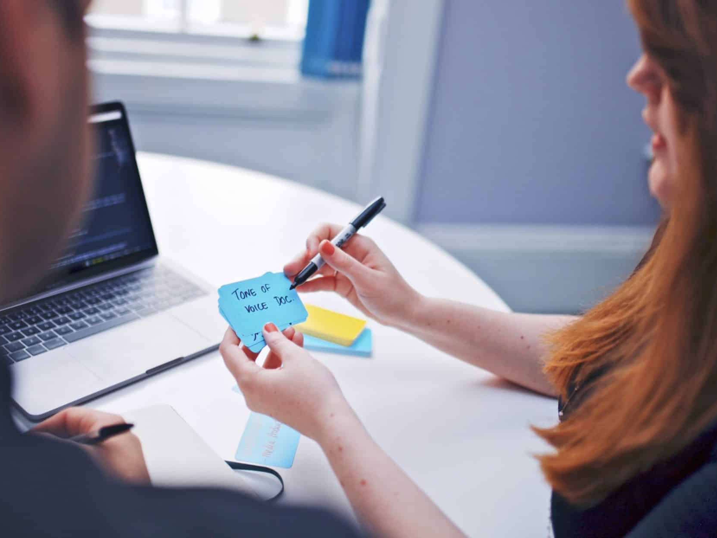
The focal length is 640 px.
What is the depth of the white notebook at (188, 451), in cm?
70.2
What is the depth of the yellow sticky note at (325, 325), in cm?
96.8
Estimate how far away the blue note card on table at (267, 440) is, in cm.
75.3
